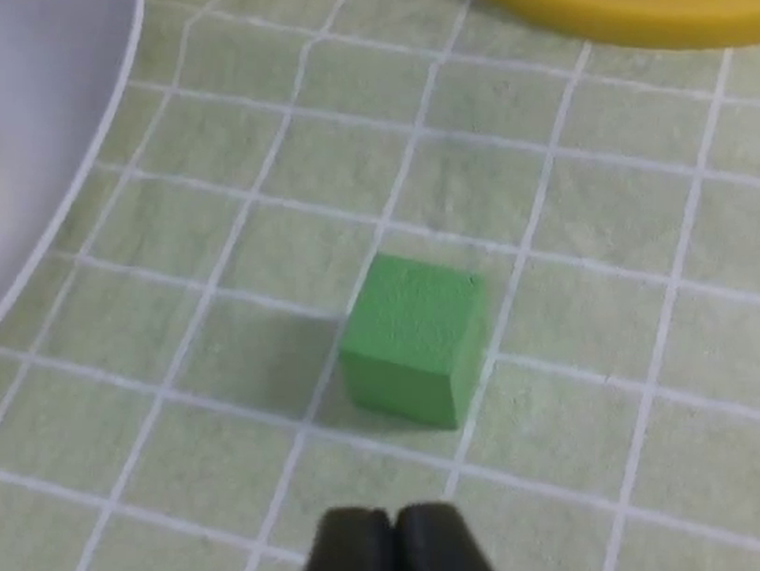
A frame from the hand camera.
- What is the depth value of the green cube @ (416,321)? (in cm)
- In camera coordinates, the green cube @ (416,321) has a depth of 35.9 centimetres.
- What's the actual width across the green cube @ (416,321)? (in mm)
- In reality, the green cube @ (416,321) is 42 millimetres wide.
